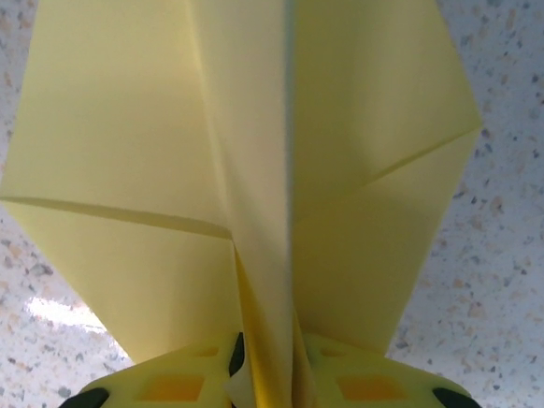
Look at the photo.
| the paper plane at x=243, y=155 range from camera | 92 mm |
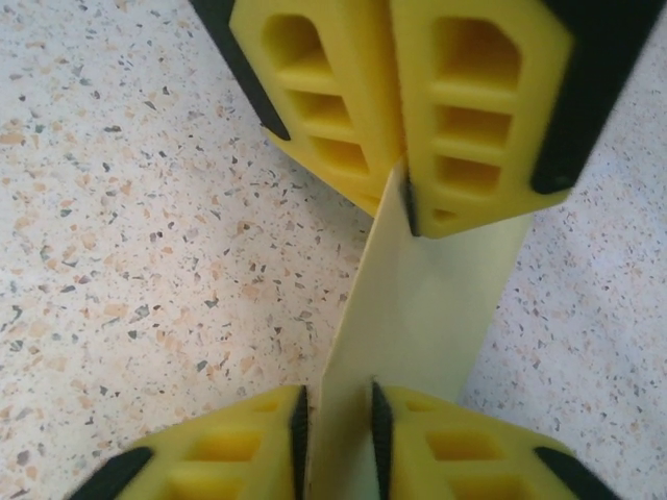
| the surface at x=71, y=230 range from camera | 106 mm |
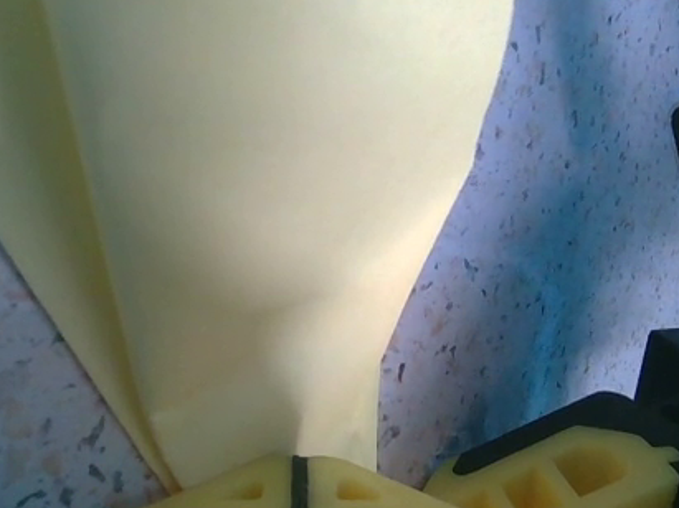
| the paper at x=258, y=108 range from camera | 75 mm |
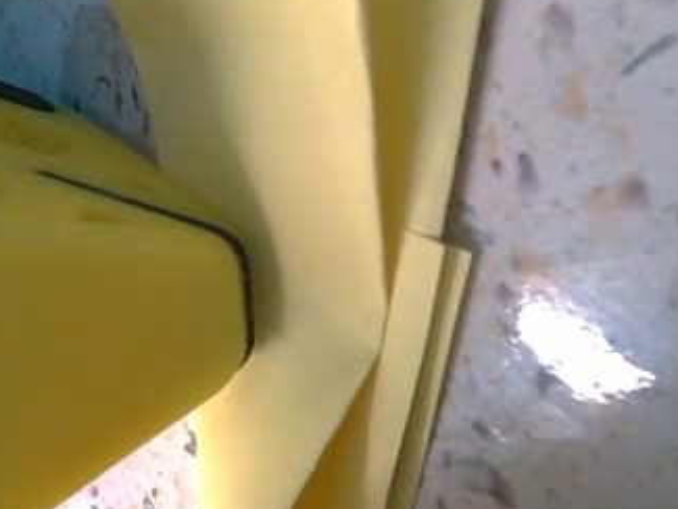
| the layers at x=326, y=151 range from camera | 74 mm |
